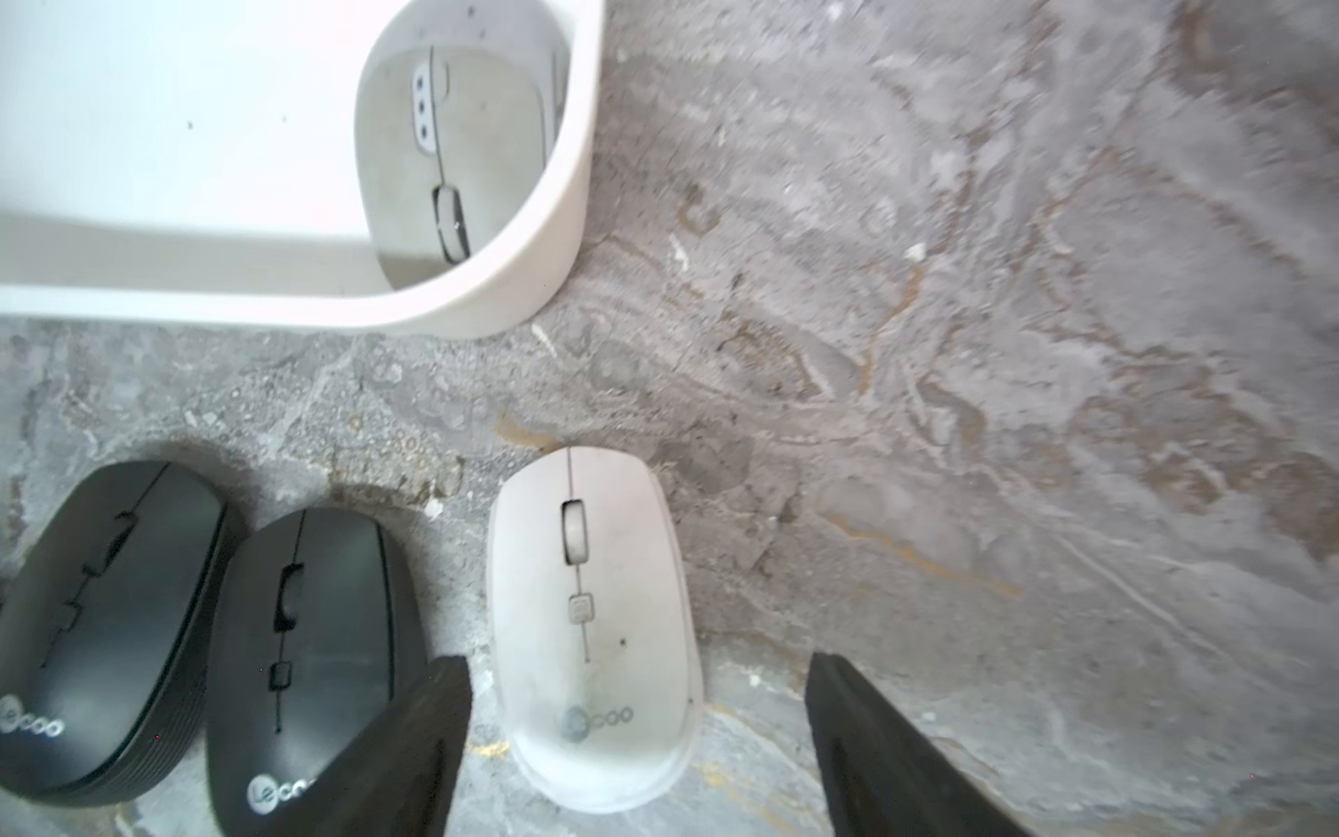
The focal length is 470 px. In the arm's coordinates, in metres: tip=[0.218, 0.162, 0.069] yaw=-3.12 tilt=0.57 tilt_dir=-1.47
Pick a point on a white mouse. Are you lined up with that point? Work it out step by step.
White mouse: pixel (597, 669)
Going straight down, the gripper lands at: (669, 625)
Offset right in the image ≈ -0.019 m
Offset up in the image ≈ -0.010 m
Image right, in the arm's axes = (cos(yaw), sin(yaw)) = (cos(-3.12), sin(-3.12)) = (-1.000, -0.022)
Image up, in the arm's axes = (-sin(yaw), cos(yaw)) = (0.022, -1.000)
Move = offset right × image right + offset up × image up = -0.019 × (-1.000, -0.022) + (-0.010) × (0.022, -1.000) = (0.019, 0.010) m
Target = tip + move = (0.218, 0.162) + (0.019, 0.010) = (0.237, 0.172) m
Distance to move = √(0.019² + 0.010²) = 0.021 m
Lined up (within 0.02 m)? 0.021 ≥ 0.02, so no
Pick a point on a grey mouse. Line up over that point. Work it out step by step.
Grey mouse: pixel (109, 605)
Going straight down, the gripper lands at: (669, 625)
Offset right in the image ≈ -0.163 m
Offset up in the image ≈ 0.003 m
Image right, in the arm's axes = (cos(yaw), sin(yaw)) = (cos(-3.12), sin(-3.12)) = (-1.000, -0.022)
Image up, in the arm's axes = (-sin(yaw), cos(yaw)) = (0.022, -1.000)
Move = offset right × image right + offset up × image up = -0.163 × (-1.000, -0.022) + 0.003 × (0.022, -1.000) = (0.163, 0.001) m
Target = tip + move = (0.218, 0.162) + (0.163, 0.001) = (0.381, 0.163) m
Distance to move = √(0.163² + 0.001²) = 0.163 m
Lined up before moving (within 0.02 m)? 0.163 ≥ 0.02, so no
